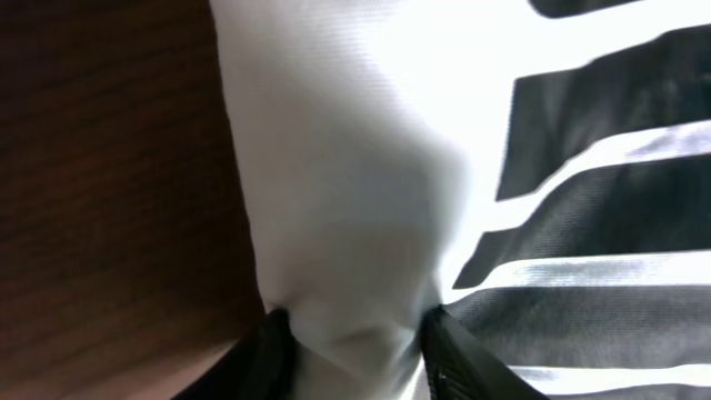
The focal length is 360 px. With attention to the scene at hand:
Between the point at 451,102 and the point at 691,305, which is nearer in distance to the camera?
the point at 451,102

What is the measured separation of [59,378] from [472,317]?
0.11 metres

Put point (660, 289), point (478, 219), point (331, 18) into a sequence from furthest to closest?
point (660, 289) → point (478, 219) → point (331, 18)

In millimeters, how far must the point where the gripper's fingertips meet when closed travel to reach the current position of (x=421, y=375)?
23

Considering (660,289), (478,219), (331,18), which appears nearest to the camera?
(331,18)

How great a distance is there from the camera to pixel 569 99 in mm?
100

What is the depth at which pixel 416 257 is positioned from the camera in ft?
0.28

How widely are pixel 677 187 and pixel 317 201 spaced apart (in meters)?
0.12

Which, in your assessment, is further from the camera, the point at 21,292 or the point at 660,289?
the point at 660,289

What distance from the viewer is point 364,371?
8.9 cm

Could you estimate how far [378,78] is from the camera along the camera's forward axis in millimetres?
77

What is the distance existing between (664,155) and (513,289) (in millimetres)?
63

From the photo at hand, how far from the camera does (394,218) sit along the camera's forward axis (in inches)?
3.33

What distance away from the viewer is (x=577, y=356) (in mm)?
117

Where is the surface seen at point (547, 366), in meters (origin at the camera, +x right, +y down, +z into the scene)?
(0.061, 0.054, 0.116)

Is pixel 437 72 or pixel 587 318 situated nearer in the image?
pixel 437 72

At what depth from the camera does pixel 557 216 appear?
0.11 m

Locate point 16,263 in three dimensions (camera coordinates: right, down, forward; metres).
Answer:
(-0.073, 0.014, 0.077)

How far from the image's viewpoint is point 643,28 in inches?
3.93

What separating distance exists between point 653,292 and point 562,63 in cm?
8.3

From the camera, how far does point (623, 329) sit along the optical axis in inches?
4.66

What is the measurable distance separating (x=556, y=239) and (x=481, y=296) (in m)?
0.03

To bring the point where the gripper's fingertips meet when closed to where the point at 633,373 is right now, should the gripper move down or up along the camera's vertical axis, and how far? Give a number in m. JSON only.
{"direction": "down", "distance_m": 0.027}

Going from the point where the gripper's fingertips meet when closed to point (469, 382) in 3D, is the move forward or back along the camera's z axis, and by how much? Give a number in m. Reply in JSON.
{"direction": "back", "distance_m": 0.034}

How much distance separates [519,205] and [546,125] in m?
0.02

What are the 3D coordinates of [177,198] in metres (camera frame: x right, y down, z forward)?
(-0.043, 0.000, 0.085)

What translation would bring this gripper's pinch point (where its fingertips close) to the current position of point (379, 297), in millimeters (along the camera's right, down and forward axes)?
(6, -11, -10)
